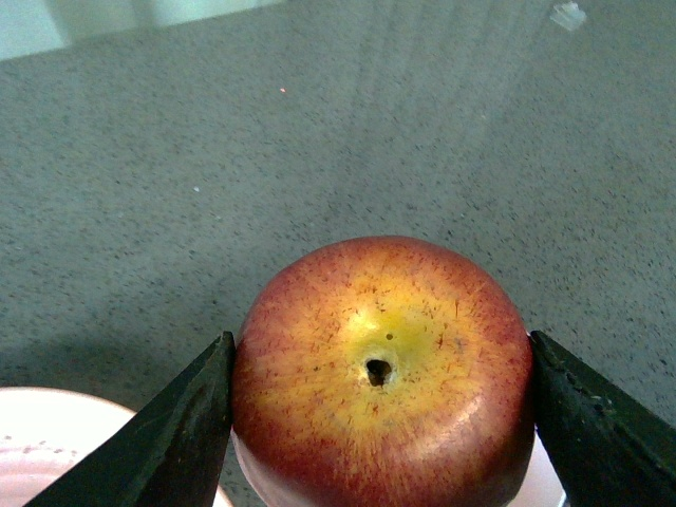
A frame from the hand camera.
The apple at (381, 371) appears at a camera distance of 86 mm.
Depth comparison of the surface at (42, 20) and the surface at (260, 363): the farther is the surface at (42, 20).
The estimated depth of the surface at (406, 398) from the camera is 81 mm.
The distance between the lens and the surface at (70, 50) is 333 mm.
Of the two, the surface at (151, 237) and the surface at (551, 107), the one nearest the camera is the surface at (151, 237).
